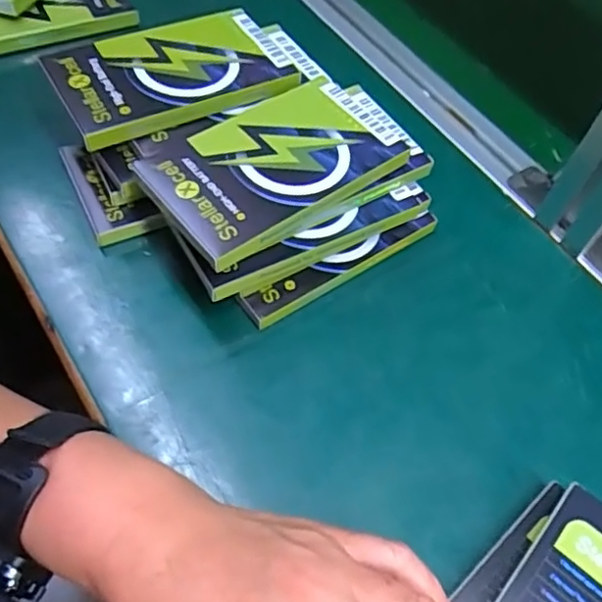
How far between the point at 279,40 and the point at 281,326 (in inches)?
7.75

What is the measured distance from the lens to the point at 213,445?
0.31 metres

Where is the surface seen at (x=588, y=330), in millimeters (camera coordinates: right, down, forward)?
(169, 18, 366)

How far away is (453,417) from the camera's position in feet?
1.09

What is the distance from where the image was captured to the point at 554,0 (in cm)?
66.2

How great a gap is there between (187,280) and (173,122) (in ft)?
0.30

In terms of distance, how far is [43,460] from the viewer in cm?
26.4

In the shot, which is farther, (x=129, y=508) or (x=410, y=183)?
(x=410, y=183)

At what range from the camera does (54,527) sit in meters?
0.25

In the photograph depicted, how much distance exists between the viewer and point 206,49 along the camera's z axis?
378mm

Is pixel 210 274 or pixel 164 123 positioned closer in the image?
pixel 210 274

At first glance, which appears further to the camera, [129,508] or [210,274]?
[210,274]

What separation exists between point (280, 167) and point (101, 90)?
0.368 ft

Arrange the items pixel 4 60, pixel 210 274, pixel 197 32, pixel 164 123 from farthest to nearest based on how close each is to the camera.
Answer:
pixel 4 60 → pixel 197 32 → pixel 164 123 → pixel 210 274

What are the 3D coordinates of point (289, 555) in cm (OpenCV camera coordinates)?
(-0.4, 9.6, 23.4)

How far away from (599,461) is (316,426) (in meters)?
0.15

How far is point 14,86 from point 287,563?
1.256 ft

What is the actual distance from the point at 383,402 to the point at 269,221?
0.373 ft

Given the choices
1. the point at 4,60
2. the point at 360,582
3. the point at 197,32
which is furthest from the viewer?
the point at 4,60

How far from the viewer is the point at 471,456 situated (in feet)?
1.05

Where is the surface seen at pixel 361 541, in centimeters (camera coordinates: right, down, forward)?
(2.5, 10.0, 25.9)

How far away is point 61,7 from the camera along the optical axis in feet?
1.54

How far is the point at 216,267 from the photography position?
0.30 m
